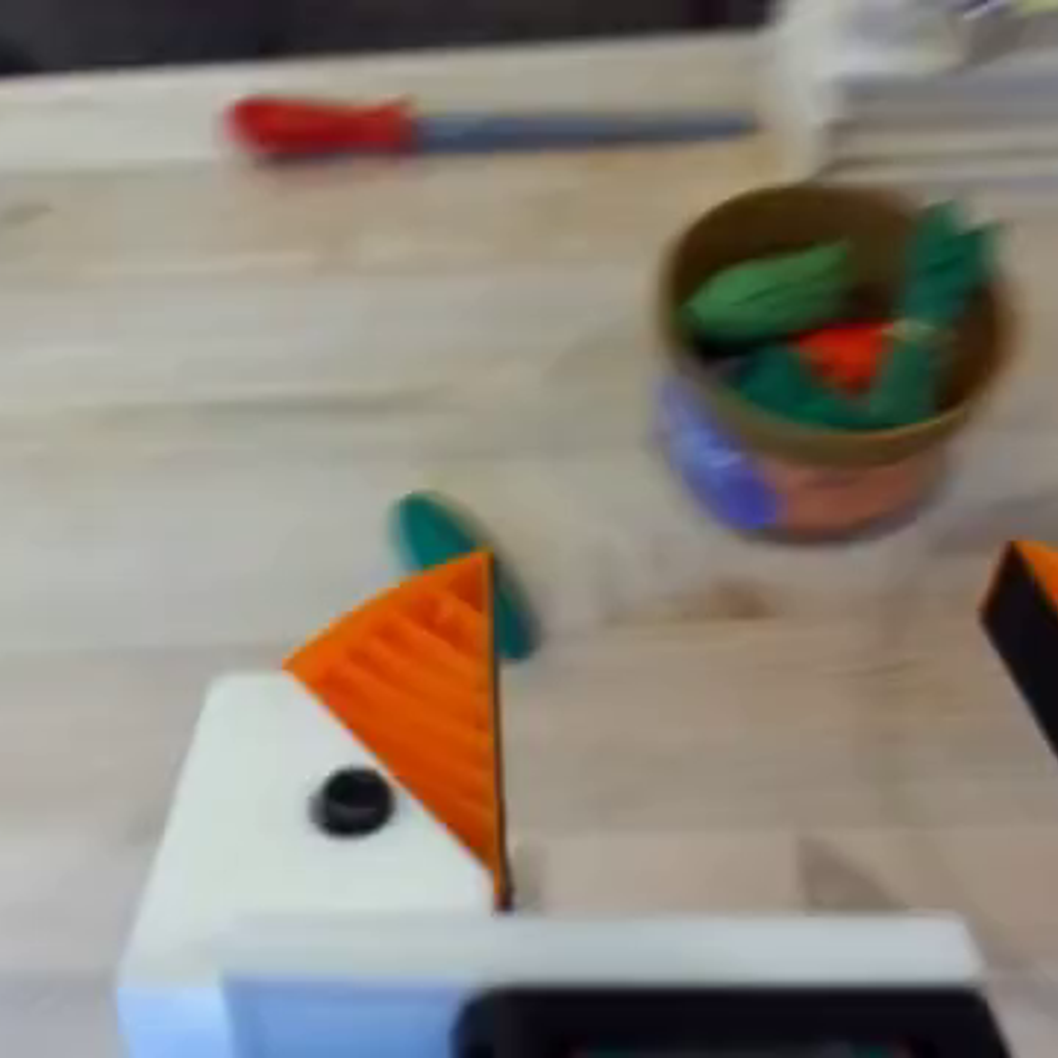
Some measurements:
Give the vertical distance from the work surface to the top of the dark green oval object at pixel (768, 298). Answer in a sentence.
It reaches 0.083m.
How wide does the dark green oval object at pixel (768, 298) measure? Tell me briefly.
Approximately 0.032m.
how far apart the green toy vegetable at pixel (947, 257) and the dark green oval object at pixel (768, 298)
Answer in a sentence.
They're about 0.070m apart.
